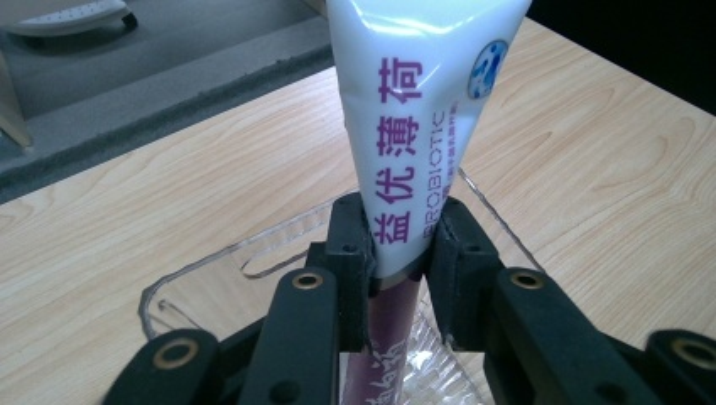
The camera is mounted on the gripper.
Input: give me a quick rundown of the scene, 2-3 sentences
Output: A black two-jaw gripper is over a light wood-grain table, with a white and purple tube with Chinese text upright between its jaws. A clear plastic tray sits on the table behind and below it. There's a grey surface at the upper left and a dark area at the upper right.
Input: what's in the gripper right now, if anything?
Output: It's holding a white and purple tube labelled PROBIOTIC.
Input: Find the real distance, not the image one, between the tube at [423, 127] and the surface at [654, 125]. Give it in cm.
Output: 34.6
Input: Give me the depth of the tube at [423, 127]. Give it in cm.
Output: 7.3
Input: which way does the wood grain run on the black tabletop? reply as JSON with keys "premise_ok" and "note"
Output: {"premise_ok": false, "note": "The tabletop isn't black, it's a light wood-grain finish."}
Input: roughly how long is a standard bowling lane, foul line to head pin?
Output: About 18.3 m (60 ft)
